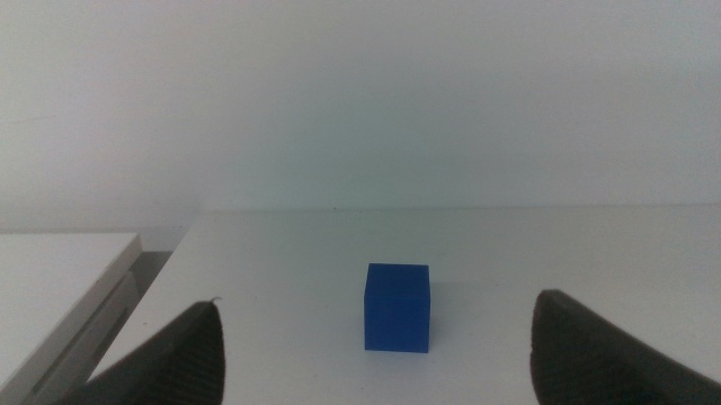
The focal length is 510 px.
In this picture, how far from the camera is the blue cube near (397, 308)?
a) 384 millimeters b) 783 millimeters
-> a
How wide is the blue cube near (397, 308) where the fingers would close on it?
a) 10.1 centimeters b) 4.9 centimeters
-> b
